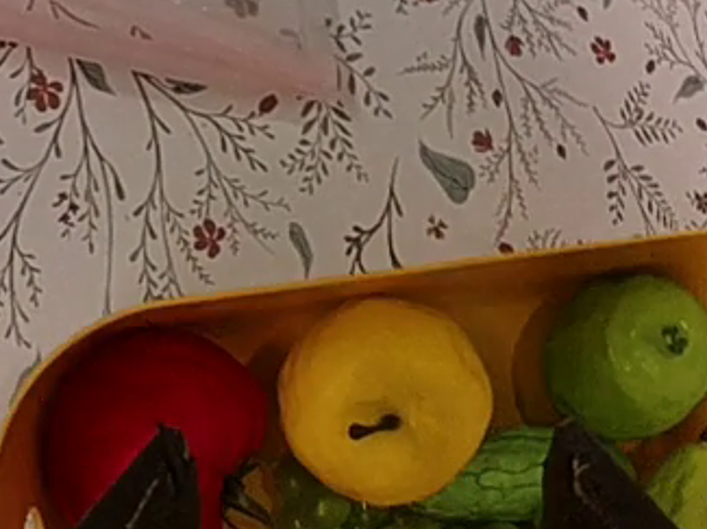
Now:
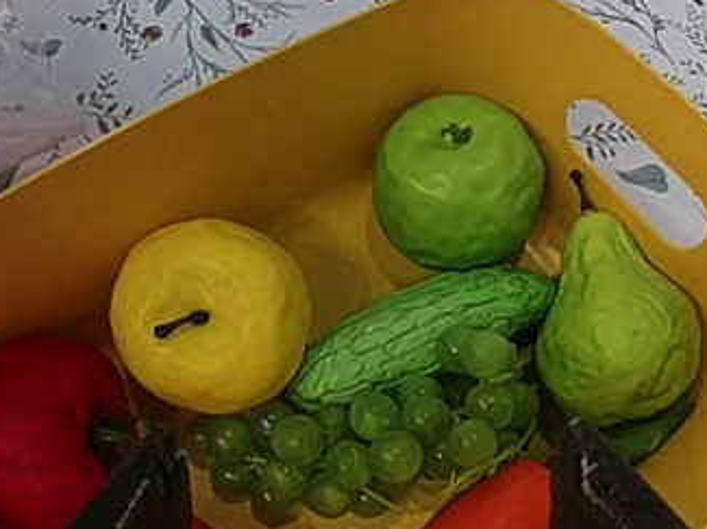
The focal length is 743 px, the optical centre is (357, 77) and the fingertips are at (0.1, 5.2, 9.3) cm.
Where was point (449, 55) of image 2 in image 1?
out of view
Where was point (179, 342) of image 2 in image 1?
[365, 447]
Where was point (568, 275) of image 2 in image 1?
[659, 491]
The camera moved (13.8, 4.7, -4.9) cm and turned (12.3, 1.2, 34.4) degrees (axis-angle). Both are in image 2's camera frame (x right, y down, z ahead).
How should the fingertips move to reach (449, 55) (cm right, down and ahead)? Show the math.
Match in image 1: out of view, so can't triangulate
Estimated depth ≈ 32.1 cm
Right of the camera = (x − centre x) × depth ÷ focal length = (449 − 357) × 32.1 ÷ 743 = 4.0 cm
Down from the camera = (y − centre y) × depth ÷ focal length = (55 − 77) × 32.1 ÷ 743 = -1.0 cm
Offset = (right, down, depth) − fingertips = (4.0, -1.0, 32.1) − (0.1, 5.2, 9.3) = (3.9, -6.2, 22.8) cm
If I closed now, would that point be between the fingertips? no
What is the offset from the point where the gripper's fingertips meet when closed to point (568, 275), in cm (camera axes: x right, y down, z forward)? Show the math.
Match in image 1: (659, 491)
Lens distortion: too large to triangulate
Estimated depth ≈ 29.2 cm
Right of the camera ≈ 8.8 cm
Down from the camera ≈ 8.2 cm
Offset = (right, down, depth) − fingertips = (8.8, 8.2, 29.2) − (0.1, 5.2, 9.3) = (8.7, 3.0, 19.9) cm
If I closed now, would that point be between the fingertips? no
